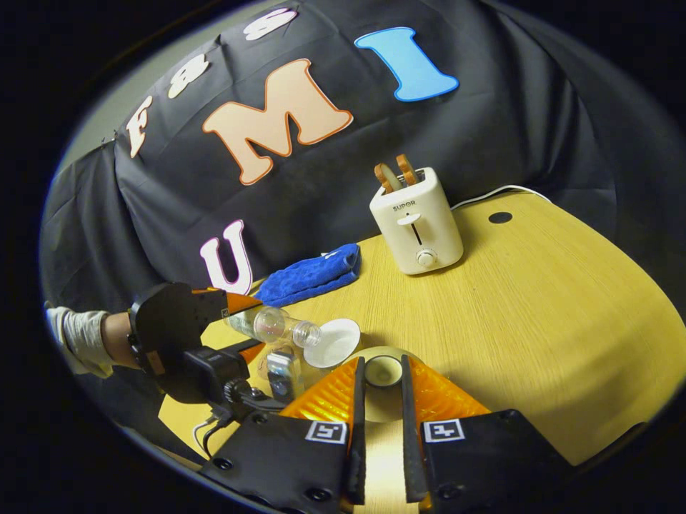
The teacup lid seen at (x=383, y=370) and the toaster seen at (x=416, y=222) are 276 millimeters apart.
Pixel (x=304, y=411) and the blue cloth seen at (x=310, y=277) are 499 millimeters apart.
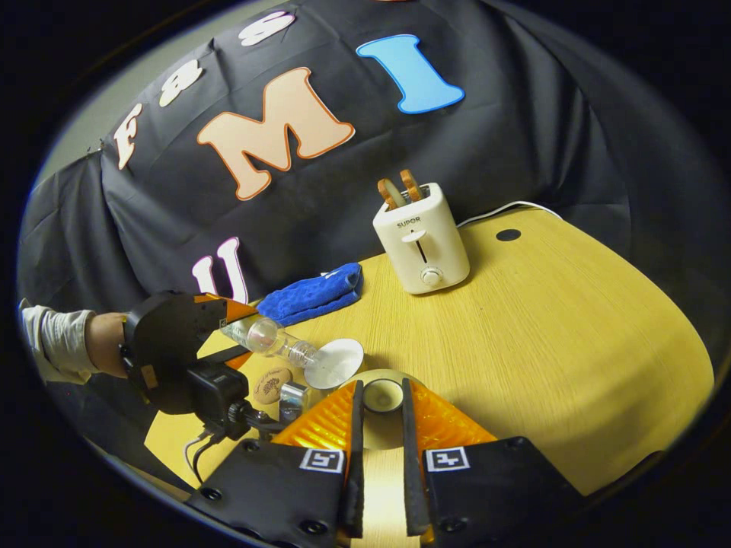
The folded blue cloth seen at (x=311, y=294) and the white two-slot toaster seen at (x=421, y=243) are 342 millimeters apart.
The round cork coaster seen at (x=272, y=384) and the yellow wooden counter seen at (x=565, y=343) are 445 millimeters apart.
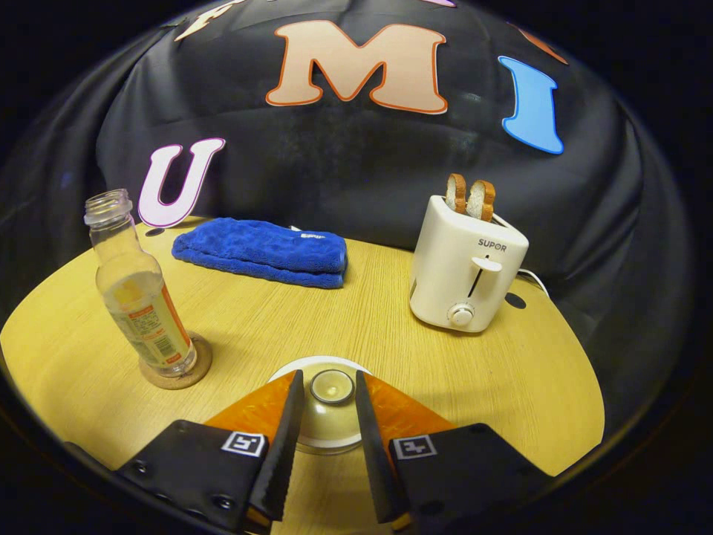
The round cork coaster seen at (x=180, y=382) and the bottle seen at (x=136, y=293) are 121 millimeters apart.
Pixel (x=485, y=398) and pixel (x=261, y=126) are 703 millimeters apart.
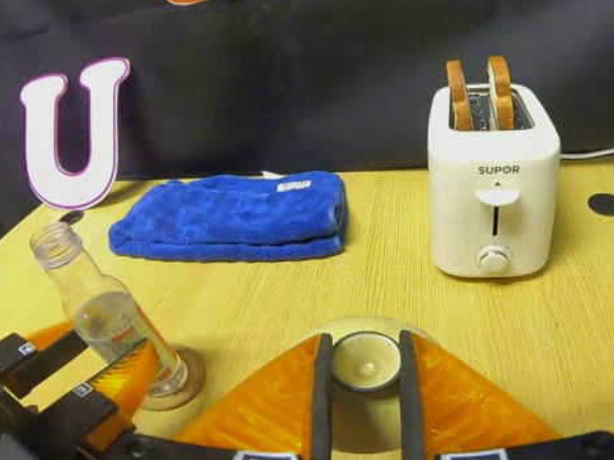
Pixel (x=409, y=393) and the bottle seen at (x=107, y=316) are 255 millimeters apart.
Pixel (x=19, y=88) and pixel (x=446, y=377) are 992 millimeters apart.
